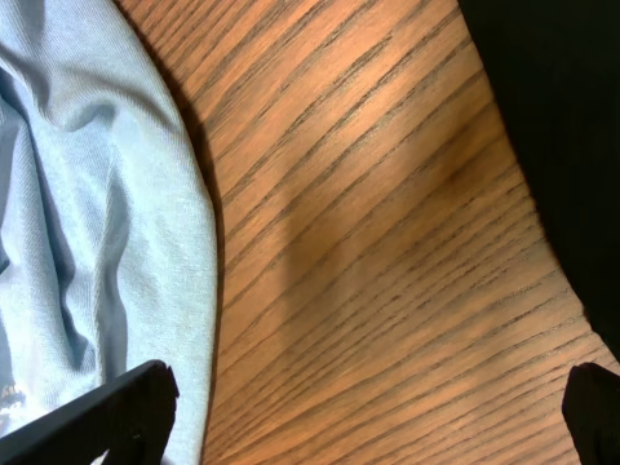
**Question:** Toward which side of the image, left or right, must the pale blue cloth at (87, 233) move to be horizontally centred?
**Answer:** Right.

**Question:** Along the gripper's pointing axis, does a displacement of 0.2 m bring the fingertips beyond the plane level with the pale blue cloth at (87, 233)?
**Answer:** Yep.

